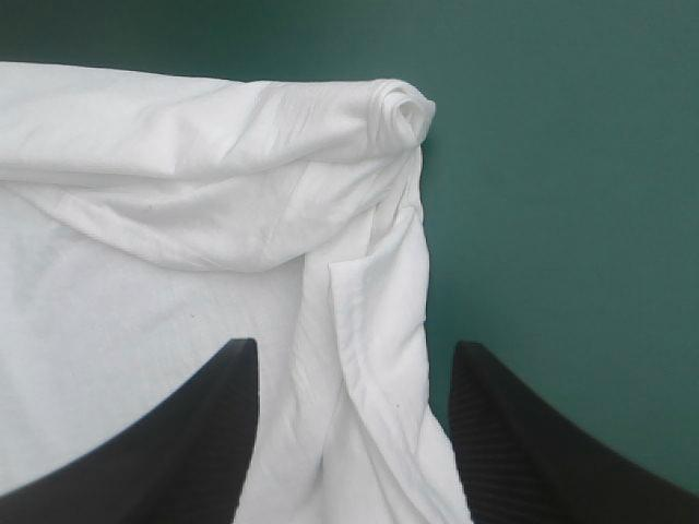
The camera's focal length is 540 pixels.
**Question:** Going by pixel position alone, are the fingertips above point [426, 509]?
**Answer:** Yes.

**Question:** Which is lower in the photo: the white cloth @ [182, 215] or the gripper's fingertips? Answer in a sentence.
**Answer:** The gripper's fingertips are lower in the photo.

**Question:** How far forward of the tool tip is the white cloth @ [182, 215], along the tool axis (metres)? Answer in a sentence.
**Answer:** The remaining forward travel before the fingers are even with the white cloth @ [182, 215] is 0.206 metres.

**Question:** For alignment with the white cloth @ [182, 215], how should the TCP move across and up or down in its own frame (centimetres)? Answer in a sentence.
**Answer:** Aligning the claw with the white cloth @ [182, 215] in gripper coordinates takes 10.2 centimetres left and 3.0 centimetres down.

